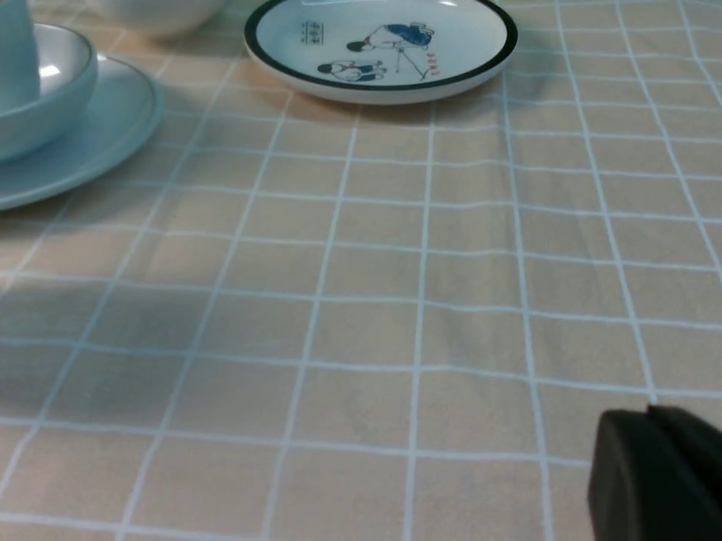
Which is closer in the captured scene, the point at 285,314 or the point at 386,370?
the point at 386,370

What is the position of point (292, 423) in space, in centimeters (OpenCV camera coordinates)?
(-2.7, 6.0, 26.7)

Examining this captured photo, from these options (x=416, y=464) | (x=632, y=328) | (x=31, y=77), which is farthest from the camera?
(x=31, y=77)

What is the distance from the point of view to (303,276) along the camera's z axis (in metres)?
0.330

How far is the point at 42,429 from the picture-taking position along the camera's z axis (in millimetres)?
268

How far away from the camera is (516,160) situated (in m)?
0.403

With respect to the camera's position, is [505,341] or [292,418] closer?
[292,418]

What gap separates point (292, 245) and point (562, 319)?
0.138 meters

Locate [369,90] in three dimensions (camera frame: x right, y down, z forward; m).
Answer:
(0.006, -0.112, 0.426)

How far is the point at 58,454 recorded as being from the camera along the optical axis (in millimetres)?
259

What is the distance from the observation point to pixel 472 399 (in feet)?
0.897

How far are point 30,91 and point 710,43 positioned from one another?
0.470 m

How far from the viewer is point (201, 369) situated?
0.947 feet

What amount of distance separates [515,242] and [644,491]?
0.269 metres

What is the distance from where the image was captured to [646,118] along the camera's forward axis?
0.437m

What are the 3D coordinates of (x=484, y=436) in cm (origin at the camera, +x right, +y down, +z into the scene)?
(4.8, 6.4, 26.1)

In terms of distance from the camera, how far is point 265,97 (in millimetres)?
462

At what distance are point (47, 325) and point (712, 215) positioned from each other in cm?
33.6

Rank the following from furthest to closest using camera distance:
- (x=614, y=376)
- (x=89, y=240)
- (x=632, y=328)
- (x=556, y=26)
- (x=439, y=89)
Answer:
(x=556, y=26)
(x=439, y=89)
(x=89, y=240)
(x=632, y=328)
(x=614, y=376)

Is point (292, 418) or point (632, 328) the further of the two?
point (632, 328)

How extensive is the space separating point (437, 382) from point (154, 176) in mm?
211

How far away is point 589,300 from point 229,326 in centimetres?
16.6

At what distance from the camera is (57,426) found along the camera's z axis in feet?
0.882
